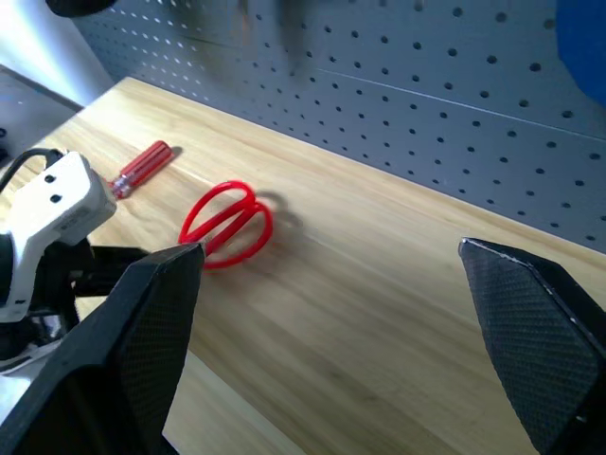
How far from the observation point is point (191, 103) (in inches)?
20.74

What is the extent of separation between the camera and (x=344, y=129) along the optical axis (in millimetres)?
371

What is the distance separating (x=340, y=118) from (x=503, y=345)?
0.31 m

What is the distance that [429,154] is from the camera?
0.33m

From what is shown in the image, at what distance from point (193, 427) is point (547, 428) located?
28.0 centimetres

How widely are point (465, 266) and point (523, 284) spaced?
27mm

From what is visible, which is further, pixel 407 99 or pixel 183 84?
pixel 183 84

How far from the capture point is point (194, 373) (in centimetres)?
31.1

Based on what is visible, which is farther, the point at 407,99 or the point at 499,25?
the point at 407,99

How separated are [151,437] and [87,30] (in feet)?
2.28

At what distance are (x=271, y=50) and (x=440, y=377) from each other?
327mm

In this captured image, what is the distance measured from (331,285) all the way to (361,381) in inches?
3.26

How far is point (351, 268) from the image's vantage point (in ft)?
1.08

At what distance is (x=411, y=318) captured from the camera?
29.2 centimetres

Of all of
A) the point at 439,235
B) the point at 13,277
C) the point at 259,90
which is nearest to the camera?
the point at 13,277

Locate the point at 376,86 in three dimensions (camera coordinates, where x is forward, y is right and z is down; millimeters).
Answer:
(310, 67, -117)

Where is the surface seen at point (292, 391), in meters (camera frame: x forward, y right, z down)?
(0.284, -0.003, 0.127)

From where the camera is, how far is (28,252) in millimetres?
194

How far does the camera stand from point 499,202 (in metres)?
0.33

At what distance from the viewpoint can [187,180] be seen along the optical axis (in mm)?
440

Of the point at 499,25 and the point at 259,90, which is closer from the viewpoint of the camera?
the point at 499,25

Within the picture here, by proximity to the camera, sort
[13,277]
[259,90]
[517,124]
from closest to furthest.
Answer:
[13,277], [517,124], [259,90]

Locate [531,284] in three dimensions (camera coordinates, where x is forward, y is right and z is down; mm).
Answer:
(73, 47, 12)
